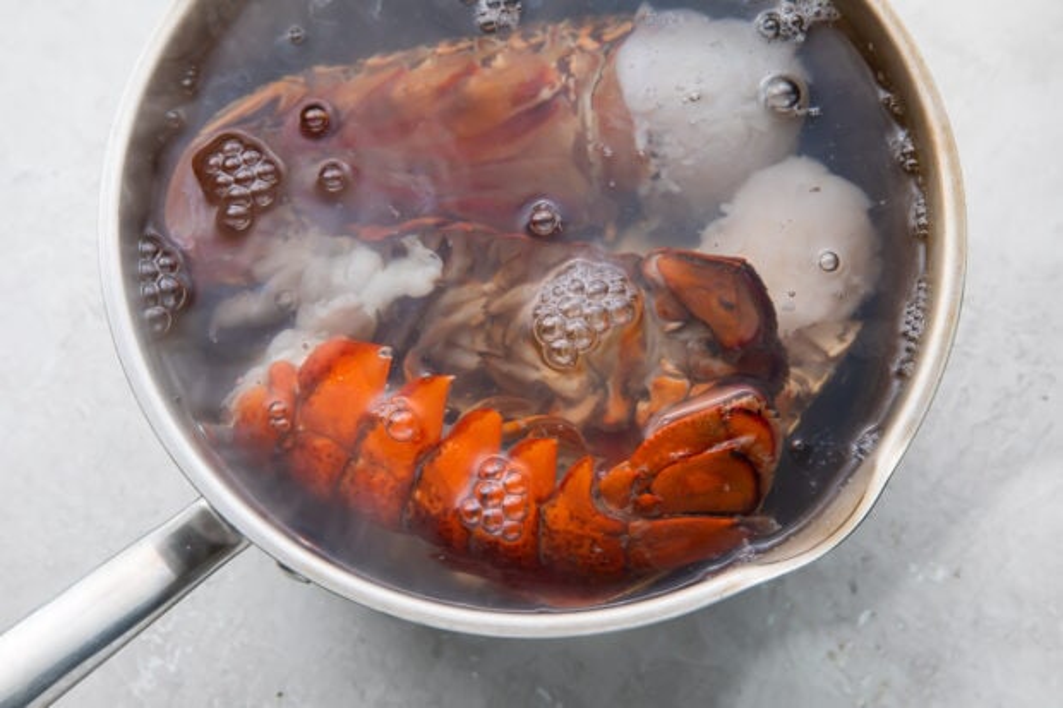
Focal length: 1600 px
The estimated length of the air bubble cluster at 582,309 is 1 inch.
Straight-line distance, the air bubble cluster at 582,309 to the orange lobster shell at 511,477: 2 inches.
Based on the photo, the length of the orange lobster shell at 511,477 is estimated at 5 inches.
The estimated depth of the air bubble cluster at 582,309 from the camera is 15 inches.
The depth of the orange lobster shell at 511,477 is 15 inches.
